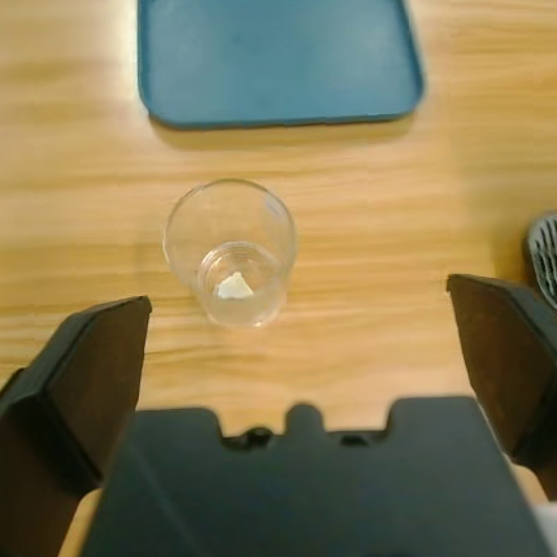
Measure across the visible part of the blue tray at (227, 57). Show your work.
True span ≈ 24.0 cm
Edges: (138, 59), (418, 59)
Span in the image = 418 − 138 = 280 px
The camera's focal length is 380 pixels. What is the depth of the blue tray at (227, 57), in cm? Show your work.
Distance = focal length × true span / span in the image = 380 × 24.0 / 280 = 32.6 cm
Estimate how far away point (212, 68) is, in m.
0.33
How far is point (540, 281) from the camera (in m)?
0.28
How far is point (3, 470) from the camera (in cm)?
6.6
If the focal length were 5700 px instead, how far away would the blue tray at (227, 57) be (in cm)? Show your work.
Distance = focal length × true span / span in the image = 5700 × 24.0 / 280 = 488.6 cm
